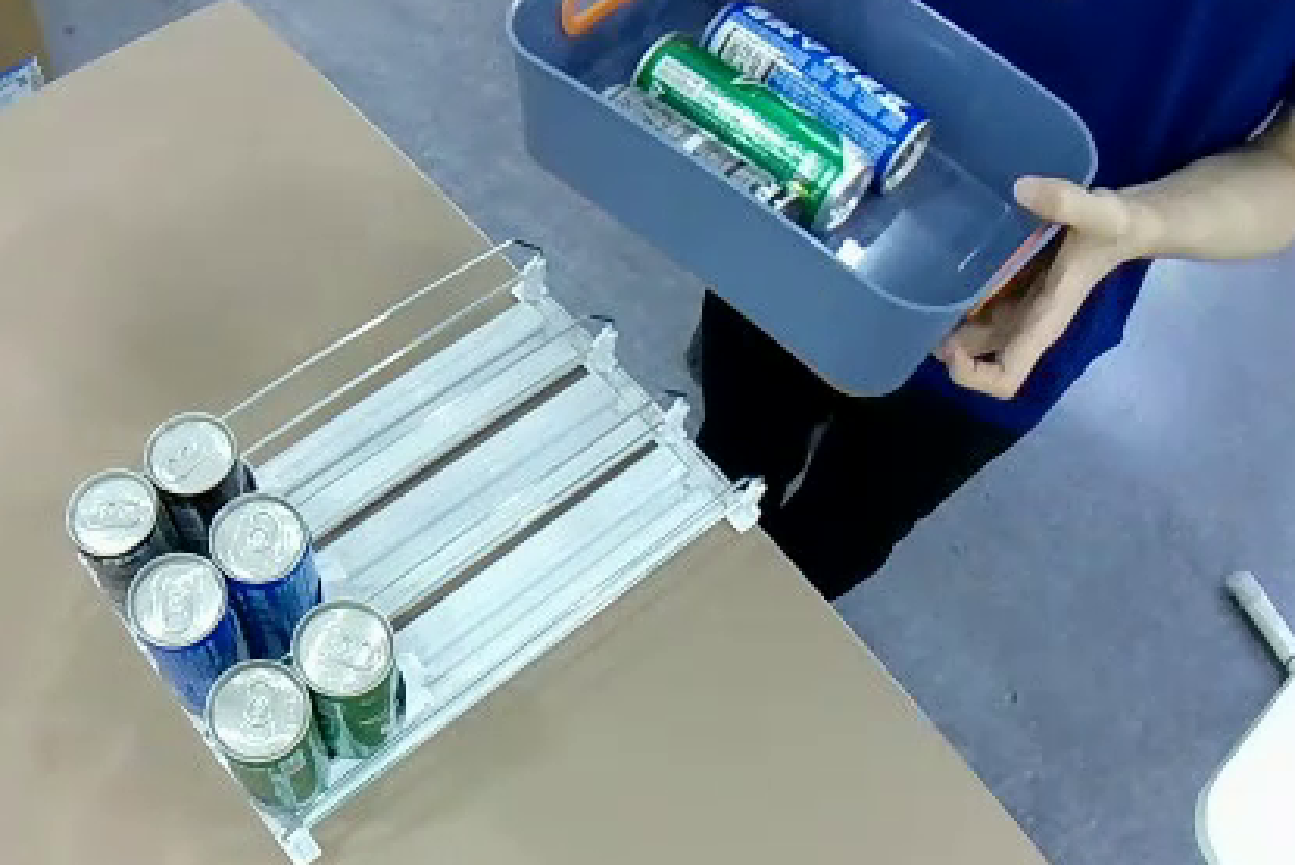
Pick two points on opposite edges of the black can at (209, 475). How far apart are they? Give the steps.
Physical size: about 4.8 cm
Edges: (162, 498), (241, 461)
Apparent size = sqrt((241 - 162)^2 + (498 - 461)^2) = 87 px
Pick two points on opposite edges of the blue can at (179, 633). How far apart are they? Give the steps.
Physical size: about 4.8 cm
Edges: (151, 653), (229, 601)
Apparent size = sqrt((229 - 151)^2 + (653 - 601)^2) = 94 px
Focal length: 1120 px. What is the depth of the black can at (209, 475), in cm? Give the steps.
Depth = focal length * physical size / apparent size = 1120 * 4.8 / 87 = 61.8 cm
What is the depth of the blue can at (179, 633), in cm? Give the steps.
Depth = focal length * physical size / apparent size = 1120 * 4.8 / 94 = 57.2 cm
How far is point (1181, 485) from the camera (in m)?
1.885
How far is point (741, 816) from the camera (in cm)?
67.3
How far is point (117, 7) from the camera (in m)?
2.069
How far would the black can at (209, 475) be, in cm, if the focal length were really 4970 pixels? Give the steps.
Depth = focal length * physical size / apparent size = 4970 * 4.8 / 87 = 274.2 cm
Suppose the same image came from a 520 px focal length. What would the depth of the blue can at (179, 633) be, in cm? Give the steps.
Depth = focal length * physical size / apparent size = 520 * 4.8 / 94 = 26.6 cm
